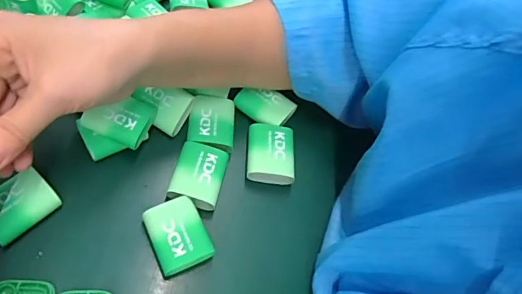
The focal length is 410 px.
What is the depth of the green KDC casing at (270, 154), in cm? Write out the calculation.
Edge pixels: (271, 125), (271, 184)
True span ≈ 4.4 cm
Apparent span = 184 - 125 = 59 px
Depth = focal length × true span / apparent span = 410 × 4.4 / 59 = 30.6 cm
